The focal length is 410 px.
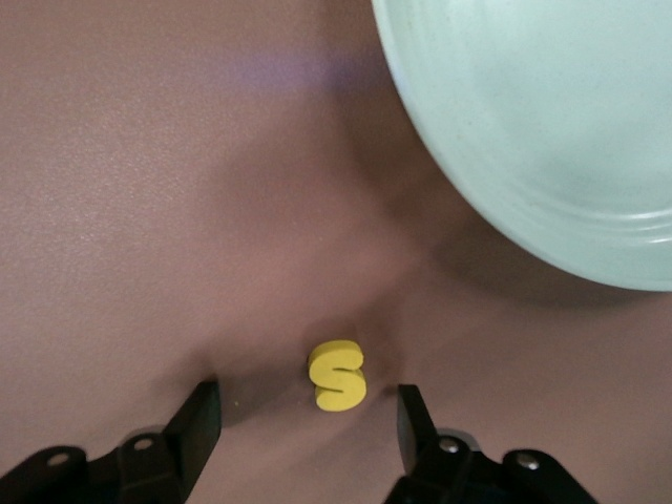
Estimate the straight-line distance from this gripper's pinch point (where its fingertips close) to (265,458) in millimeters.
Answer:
28

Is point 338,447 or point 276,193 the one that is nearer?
point 276,193

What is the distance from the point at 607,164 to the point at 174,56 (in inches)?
5.82

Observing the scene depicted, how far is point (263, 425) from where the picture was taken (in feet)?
0.51

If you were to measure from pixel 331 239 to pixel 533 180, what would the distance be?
0.07 metres

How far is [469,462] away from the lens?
0.344 ft

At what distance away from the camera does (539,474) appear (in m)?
0.10

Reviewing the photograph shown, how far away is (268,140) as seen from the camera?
0.13 meters

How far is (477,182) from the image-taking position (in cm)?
12.0

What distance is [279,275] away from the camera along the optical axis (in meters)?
0.14

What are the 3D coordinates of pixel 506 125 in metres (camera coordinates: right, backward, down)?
(0.055, -0.133, -0.042)

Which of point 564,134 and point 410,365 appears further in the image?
point 410,365

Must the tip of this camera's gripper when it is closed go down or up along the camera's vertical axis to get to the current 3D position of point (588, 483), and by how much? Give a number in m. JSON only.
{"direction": "down", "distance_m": 0.041}

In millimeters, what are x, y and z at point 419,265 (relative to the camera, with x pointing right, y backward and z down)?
(29, -147, 4)

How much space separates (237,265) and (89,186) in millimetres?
54

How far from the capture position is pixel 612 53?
13.2 centimetres

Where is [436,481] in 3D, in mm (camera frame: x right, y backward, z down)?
(23, -95, 53)

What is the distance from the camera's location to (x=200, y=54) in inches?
4.98

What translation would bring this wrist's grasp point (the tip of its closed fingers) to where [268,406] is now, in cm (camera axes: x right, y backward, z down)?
(-1.6, 0.8, -0.1)

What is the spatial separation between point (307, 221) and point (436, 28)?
7.3 centimetres

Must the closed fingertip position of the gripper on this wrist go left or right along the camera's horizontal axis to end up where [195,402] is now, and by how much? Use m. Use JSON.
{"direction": "left", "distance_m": 0.037}

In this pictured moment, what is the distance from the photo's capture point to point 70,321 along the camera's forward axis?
0.14 metres

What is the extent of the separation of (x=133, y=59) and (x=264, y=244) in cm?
7.0

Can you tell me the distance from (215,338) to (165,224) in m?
0.04
